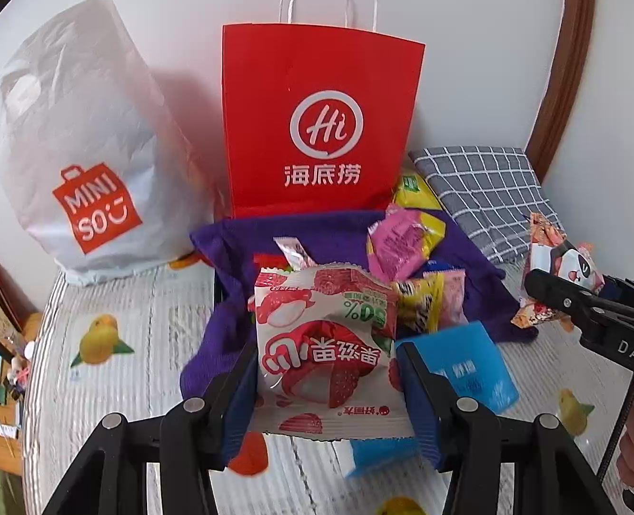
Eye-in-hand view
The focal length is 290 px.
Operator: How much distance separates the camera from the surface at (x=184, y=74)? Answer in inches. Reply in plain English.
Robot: The range from the camera to the surface at (x=184, y=74) is 12.1 in.
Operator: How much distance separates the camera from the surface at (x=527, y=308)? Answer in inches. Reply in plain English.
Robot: The range from the camera to the surface at (x=527, y=308) is 6.0 in.
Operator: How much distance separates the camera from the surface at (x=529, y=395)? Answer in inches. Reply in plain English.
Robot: The range from the camera to the surface at (x=529, y=395) is 9.2 in.
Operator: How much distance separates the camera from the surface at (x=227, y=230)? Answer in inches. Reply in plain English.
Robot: The range from the camera to the surface at (x=227, y=230) is 13.6 in.
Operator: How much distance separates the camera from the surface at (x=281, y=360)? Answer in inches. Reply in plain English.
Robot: The range from the camera to the surface at (x=281, y=360) is 4.0 in.
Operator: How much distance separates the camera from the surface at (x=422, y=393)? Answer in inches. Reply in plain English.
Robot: The range from the camera to the surface at (x=422, y=393) is 3.2 in.
